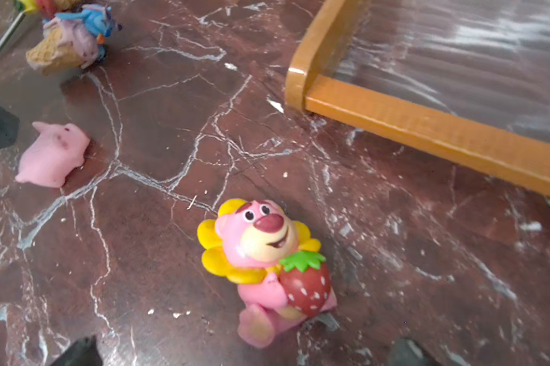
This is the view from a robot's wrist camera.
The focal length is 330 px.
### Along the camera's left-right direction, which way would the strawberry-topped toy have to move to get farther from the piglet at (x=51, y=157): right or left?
right

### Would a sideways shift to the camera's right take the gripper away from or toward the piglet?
away from

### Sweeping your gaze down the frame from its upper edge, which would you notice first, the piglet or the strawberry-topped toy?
the piglet

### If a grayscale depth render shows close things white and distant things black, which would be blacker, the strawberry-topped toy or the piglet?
the piglet

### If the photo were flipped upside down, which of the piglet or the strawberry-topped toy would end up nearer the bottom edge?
the piglet

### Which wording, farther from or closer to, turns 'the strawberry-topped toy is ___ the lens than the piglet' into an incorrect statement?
farther from

